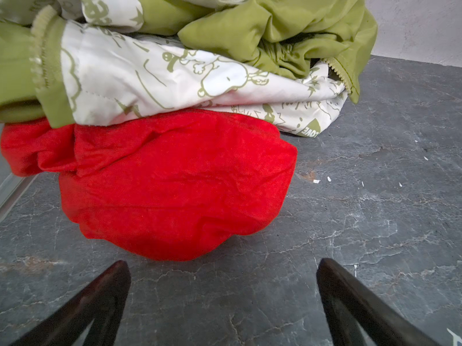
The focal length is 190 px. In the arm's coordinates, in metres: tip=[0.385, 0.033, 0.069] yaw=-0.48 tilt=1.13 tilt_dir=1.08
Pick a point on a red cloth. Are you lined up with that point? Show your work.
Red cloth: pixel (171, 182)
Spot straight below the gripper: (220, 293)
Offset right in the image ≈ -0.030 m
Offset up in the image ≈ 0.044 m
Image right, in the arm's axes = (cos(yaw), sin(yaw)) = (cos(-0.48), sin(-0.48)) = (0.887, -0.462)
Image up, in the arm's axes = (-sin(yaw), cos(yaw)) = (0.462, 0.887)
Move = offset right · image right + offset up · image up = -0.030 · (0.887, -0.462) + 0.044 · (0.462, 0.887) = (-0.006, 0.053) m
New position = tip + move = (0.385, 0.033) + (-0.006, 0.053) = (0.379, 0.086) m
Distance to move = √((-0.006)² + 0.053²) = 0.053 m
Lined up (within 0.02 m)? 0.053 ≥ 0.02, so no
